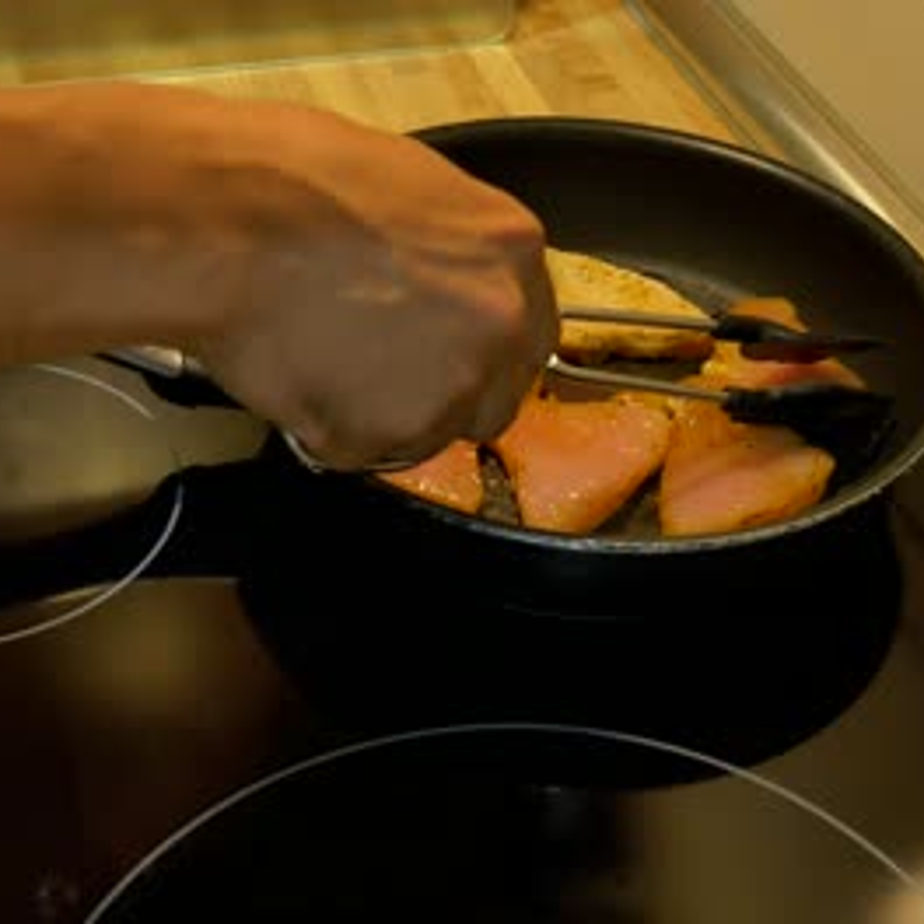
The photo places the black frying pan seen at 719,267 at a depth of forty-three inches.
The real width of the black frying pan seen at 719,267 is roughly ten inches.
